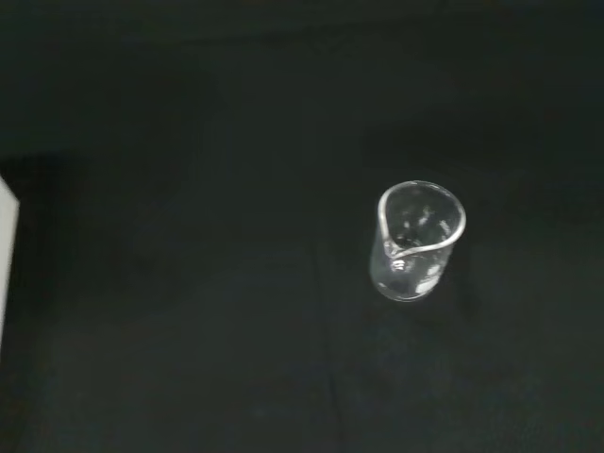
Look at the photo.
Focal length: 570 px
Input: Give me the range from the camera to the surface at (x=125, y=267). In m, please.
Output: Depth: 0.429 m.
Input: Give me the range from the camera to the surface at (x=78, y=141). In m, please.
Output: Depth: 0.497 m.
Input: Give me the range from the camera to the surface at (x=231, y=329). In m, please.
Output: Depth: 0.402 m.
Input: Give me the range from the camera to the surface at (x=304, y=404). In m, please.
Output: Depth: 0.373 m.
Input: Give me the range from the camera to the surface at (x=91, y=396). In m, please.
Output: Depth: 0.376 m.
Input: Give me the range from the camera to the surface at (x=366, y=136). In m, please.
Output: Depth: 0.502 m.
